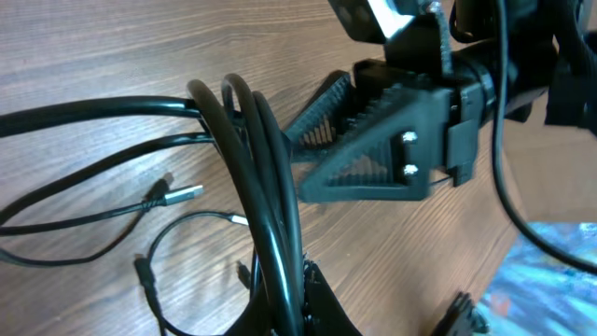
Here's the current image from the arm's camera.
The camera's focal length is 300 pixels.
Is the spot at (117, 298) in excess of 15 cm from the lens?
yep
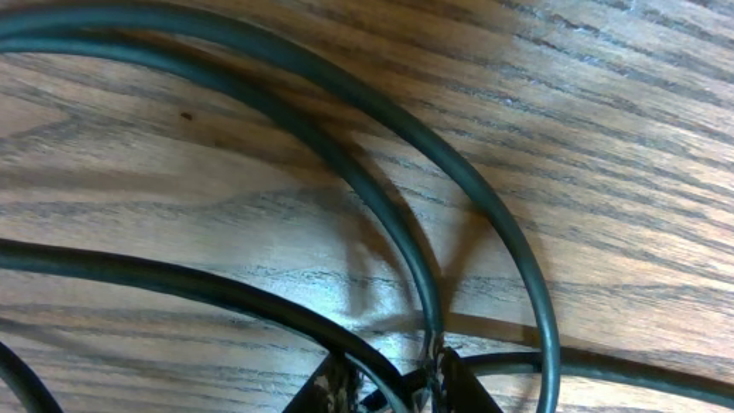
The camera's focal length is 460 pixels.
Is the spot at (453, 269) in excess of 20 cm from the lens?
nope
